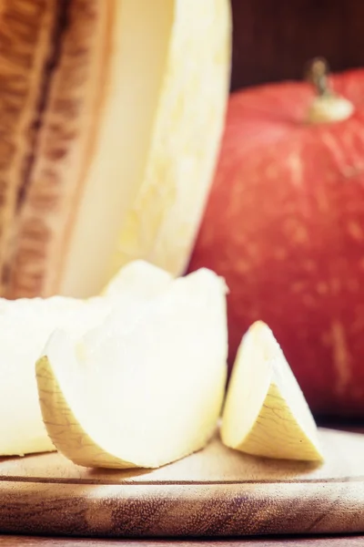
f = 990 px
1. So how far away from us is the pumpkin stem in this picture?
Depth: 58.4 cm.
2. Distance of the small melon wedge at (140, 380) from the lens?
I'd estimate 38.4 cm.
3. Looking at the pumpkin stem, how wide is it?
Looks like 2.2 cm.
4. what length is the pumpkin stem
Estimated 3.8 cm.
